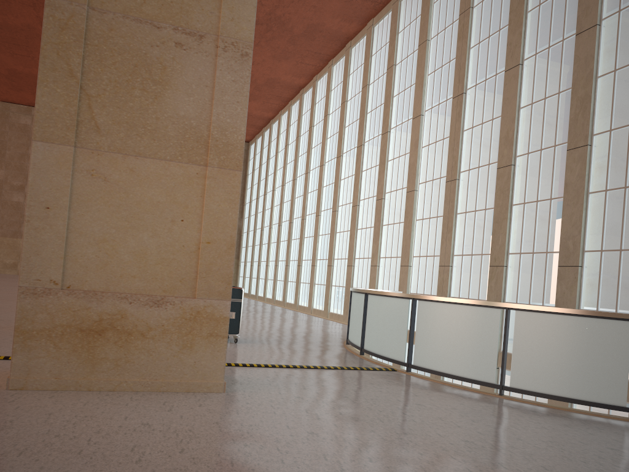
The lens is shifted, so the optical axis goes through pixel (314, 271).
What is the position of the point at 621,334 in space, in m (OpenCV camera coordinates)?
(5.21, 1.07, 9.21)

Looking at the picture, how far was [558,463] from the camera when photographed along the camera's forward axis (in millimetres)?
6338

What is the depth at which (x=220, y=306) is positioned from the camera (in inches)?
338

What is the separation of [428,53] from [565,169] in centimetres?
1151

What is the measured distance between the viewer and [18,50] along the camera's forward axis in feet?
134

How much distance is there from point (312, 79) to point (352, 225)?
16.0 meters

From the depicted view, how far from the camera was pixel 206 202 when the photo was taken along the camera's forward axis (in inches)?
334

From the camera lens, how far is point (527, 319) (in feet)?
33.0

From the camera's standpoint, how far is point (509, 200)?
736 inches

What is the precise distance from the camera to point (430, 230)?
934 inches

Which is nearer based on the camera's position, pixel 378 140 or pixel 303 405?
pixel 303 405

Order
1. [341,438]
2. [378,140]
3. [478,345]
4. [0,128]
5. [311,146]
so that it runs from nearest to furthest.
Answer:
[341,438] → [478,345] → [378,140] → [311,146] → [0,128]

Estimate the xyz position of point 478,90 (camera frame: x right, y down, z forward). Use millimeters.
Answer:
(6392, -7064, 21226)

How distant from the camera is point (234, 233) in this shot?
864cm

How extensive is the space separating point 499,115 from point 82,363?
56.3ft

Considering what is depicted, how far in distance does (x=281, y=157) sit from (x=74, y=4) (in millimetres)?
41966

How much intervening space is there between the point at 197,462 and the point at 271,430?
58.3 inches

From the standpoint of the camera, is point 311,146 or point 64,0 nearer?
point 64,0

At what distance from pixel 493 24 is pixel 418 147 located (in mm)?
6083

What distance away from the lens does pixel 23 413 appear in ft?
21.4

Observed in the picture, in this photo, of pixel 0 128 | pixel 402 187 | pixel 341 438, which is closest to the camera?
pixel 341 438

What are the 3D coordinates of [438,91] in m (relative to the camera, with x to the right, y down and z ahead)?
(5.50, -7.95, 24.04)
